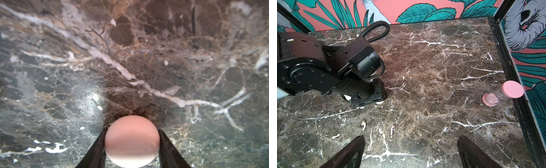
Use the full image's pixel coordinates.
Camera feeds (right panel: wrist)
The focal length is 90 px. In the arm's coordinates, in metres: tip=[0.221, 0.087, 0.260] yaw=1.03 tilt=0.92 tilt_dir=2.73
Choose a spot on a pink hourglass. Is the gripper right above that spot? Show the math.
Pink hourglass: pixel (503, 93)
Going straight down, the gripper lands at: (421, 136)
Error right in the image: about 0.224 m
Error up in the image: about 0.096 m
Image right, in the arm's axes = (cos(yaw), sin(yaw)) = (cos(1.03), sin(1.03)) = (0.515, 0.857)
Image up, in the arm's axes = (-sin(yaw), cos(yaw)) = (-0.857, 0.515)
Move = error right * image right + error up * image up = 0.224 * (0.515, 0.857) + 0.096 * (-0.857, 0.515) = (0.033, 0.241) m
New position = tip + move = (0.221, 0.087) + (0.033, 0.241) = (0.254, 0.328) m
Length of the move = sqrt(0.033^2 + 0.241^2) = 0.243 m
Lined up (within 0.02 m)? 0.243 >= 0.02, so no
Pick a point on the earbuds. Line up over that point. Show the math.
Earbuds: pixel (363, 123)
Going straight down, the gripper lands at: (421, 136)
Error right in the image: about -0.213 m
Error up in the image: about 0.039 m
Image right, in the arm's axes = (cos(yaw), sin(yaw)) = (cos(1.03), sin(1.03)) = (0.515, 0.857)
Image up, in the arm's axes = (-sin(yaw), cos(yaw)) = (-0.857, 0.515)
Move = error right * image right + error up * image up = -0.213 * (0.515, 0.857) + 0.039 * (-0.857, 0.515) = (-0.143, -0.162) m
New position = tip + move = (0.221, 0.087) + (-0.143, -0.162) = (0.078, -0.075) m
Length of the move = sqrt((-0.143)^2 + (-0.162)^2) = 0.216 m
Lined up to begin with (within 0.02 m)? 0.216 >= 0.02, so no
